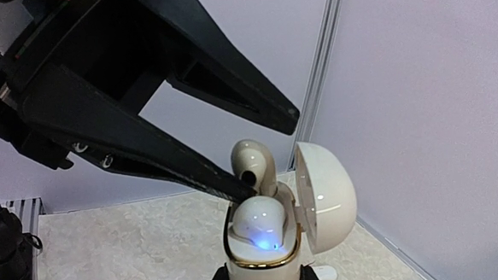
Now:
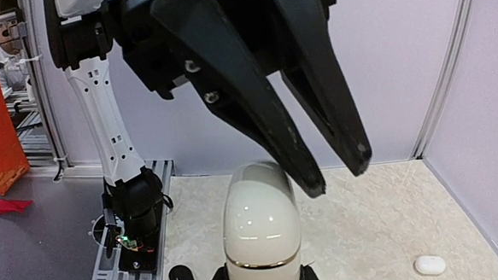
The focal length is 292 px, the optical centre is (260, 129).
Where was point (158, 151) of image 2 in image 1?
[25, 190]
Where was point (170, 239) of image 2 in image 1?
out of view
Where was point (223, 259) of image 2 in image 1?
out of view
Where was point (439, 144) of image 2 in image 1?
hidden
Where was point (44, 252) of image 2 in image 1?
out of view
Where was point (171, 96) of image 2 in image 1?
moved
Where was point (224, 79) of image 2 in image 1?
moved
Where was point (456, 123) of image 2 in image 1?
[330, 129]
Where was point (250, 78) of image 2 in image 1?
moved
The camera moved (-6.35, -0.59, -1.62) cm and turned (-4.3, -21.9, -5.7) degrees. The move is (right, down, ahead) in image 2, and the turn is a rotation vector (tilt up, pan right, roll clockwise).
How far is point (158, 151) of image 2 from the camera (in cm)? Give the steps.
Match in image 1: (25, 190)
Lens distortion: too large to triangulate
Depth by eye ≈ 69.0 cm
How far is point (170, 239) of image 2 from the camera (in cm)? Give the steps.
Match in image 1: out of view, so can't triangulate
Depth by eye ≈ 50.6 cm
